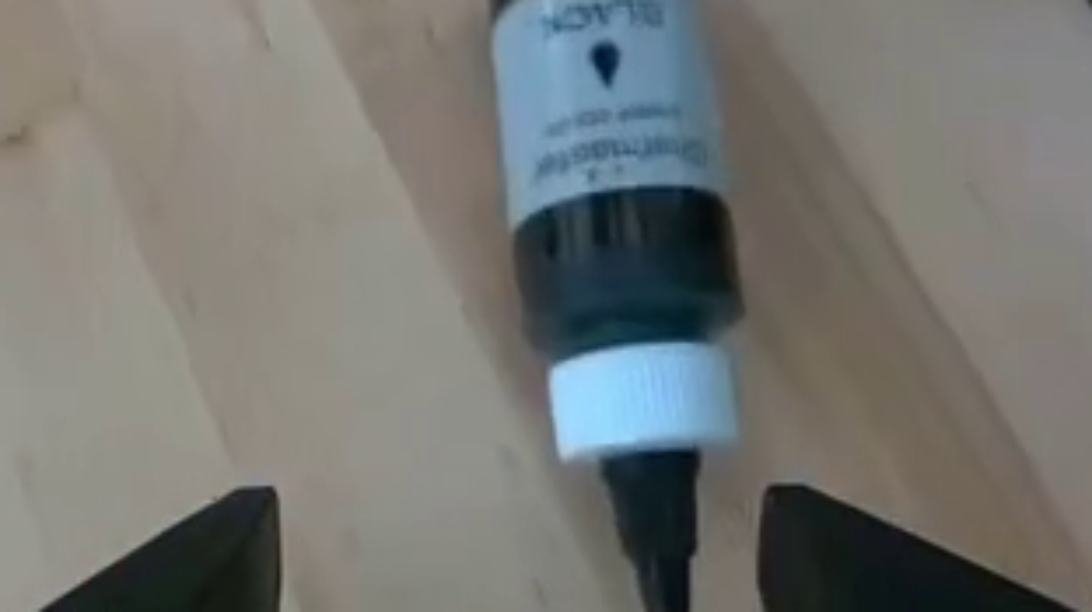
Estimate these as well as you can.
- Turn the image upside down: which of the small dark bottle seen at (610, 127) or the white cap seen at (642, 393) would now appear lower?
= the small dark bottle
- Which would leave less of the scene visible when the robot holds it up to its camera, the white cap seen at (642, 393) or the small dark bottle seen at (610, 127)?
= the small dark bottle
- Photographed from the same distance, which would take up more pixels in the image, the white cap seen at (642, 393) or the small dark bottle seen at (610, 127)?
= the small dark bottle
